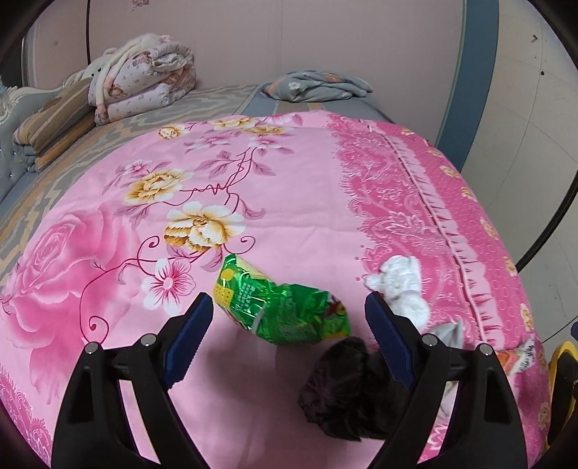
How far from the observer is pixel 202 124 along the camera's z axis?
0.50 m

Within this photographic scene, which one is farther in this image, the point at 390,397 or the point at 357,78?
the point at 357,78

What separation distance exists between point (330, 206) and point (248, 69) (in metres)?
1.42

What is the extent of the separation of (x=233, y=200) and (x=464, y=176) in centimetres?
143.8

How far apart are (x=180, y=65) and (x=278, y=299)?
1.43 metres

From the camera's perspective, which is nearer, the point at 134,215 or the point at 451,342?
the point at 451,342

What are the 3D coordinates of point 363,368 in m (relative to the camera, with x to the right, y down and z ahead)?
(0.044, 0.082, 0.112)

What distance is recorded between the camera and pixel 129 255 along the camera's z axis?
207 mm

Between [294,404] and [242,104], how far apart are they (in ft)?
3.26

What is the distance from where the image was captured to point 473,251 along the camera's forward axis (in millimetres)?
227

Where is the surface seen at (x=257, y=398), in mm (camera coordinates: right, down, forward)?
(-24, 121, 129)

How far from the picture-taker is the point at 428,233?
0.25 metres

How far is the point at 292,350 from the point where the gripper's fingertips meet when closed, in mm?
62

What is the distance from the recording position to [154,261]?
0.675 feet

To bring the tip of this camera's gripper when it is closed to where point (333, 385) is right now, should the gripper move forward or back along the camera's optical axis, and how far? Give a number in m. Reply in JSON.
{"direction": "back", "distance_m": 0.021}

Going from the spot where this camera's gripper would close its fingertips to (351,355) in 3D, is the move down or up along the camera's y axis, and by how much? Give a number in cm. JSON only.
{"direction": "down", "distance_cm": 4.3}

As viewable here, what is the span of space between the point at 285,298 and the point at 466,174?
58.03 inches

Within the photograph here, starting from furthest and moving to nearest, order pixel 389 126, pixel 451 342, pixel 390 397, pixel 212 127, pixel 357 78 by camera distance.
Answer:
pixel 357 78 > pixel 389 126 > pixel 212 127 > pixel 451 342 > pixel 390 397

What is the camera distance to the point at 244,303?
0.508ft

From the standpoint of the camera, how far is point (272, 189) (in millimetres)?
293

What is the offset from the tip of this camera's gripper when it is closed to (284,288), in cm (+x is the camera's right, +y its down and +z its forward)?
(-0.4, 0.1, 1.3)

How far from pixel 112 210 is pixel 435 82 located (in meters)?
1.78

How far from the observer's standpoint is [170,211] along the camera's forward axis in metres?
0.26

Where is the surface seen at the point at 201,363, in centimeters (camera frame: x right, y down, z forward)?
(-7.1, 10.3, 14.4)

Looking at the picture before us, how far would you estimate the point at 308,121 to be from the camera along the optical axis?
52.9 cm

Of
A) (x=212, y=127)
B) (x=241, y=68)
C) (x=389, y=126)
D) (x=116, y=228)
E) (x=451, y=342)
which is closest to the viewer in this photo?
(x=451, y=342)

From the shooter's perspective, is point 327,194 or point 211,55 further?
point 211,55
